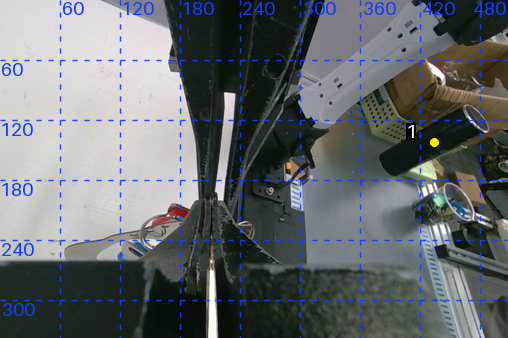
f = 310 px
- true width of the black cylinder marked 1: 7 centimeters
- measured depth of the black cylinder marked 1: 68 centimeters
